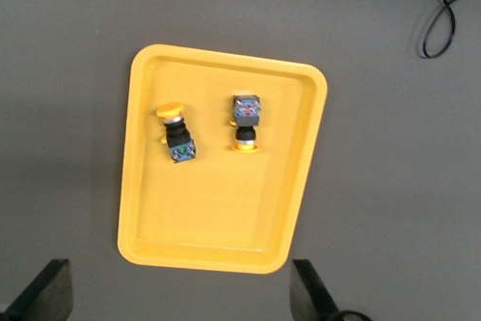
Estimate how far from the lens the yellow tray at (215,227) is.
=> Roughly 59.5 cm.
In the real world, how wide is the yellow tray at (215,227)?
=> I'd put it at 26.7 cm.
